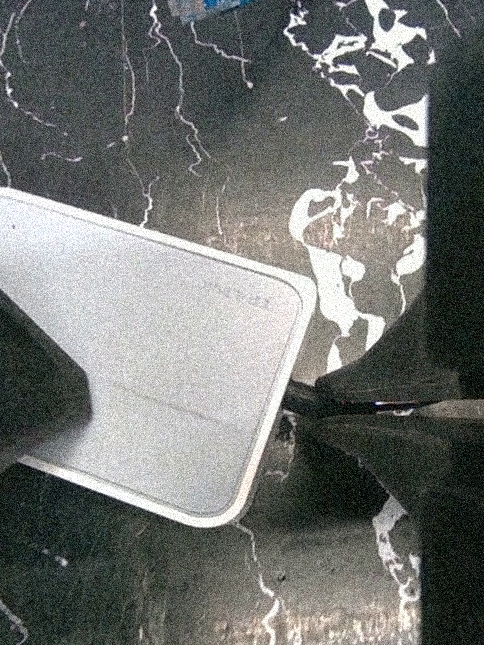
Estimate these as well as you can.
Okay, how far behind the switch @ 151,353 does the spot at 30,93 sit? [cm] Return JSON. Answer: {"answer_cm": 6.4}
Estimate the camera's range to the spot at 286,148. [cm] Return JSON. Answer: {"answer_cm": 19.6}
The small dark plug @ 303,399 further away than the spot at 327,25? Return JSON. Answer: {"answer": false}
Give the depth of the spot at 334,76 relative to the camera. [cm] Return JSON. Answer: {"answer_cm": 20.6}
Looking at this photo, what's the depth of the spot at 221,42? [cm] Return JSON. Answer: {"answer_cm": 20.9}
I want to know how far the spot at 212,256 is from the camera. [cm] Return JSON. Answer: {"answer_cm": 14.6}
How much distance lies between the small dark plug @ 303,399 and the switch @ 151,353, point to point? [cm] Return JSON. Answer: {"answer_cm": 4.1}
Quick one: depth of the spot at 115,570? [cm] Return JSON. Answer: {"answer_cm": 15.0}
